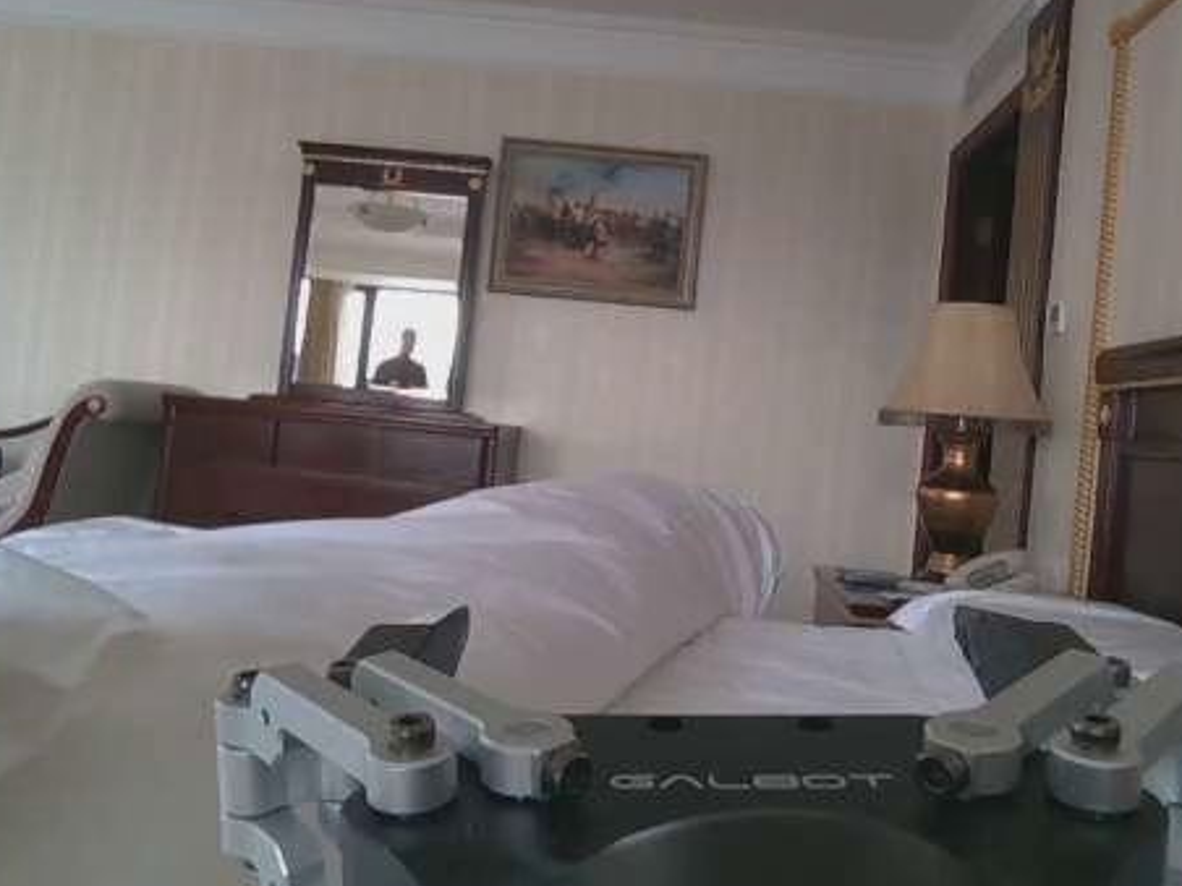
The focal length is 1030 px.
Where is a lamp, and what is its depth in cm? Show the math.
Position in the image: (966, 382)
Edge pixels: (919, 510), (1012, 314)
Apparent size = √((1012 - 919)² + (510 - 314)²) = 217 px
Physical size ≈ 55.7 cm
Depth = focal length · physical size / apparent size = 1030 · 55.7 / 217 = 264.4 cm
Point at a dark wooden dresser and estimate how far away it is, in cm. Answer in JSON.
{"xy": [249, 461], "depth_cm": 347.5}
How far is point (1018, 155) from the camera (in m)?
3.103
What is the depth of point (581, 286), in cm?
397.5
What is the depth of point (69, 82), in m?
4.020
